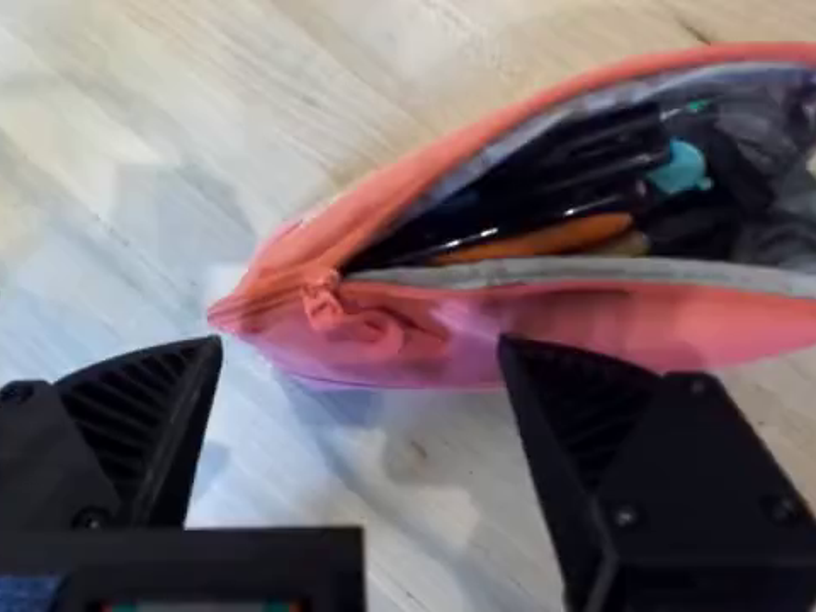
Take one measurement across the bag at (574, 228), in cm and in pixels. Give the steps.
Real size ≈ 19.4 cm
Edge pixels: (241, 281), (809, 191)
Size in the image = √((809 - 241)² + (281 - 191)²) = 575 px
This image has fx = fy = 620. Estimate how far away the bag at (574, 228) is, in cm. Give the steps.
Distance = focal length × real size / size in the image = 620 × 19.4 / 575 = 20.9 cm
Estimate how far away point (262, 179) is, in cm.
29.8
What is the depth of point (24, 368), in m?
0.35
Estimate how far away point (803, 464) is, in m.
0.26
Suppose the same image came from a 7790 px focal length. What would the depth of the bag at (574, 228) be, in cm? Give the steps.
Distance = focal length × real size / size in the image = 7790 × 19.4 / 575 = 262.8 cm
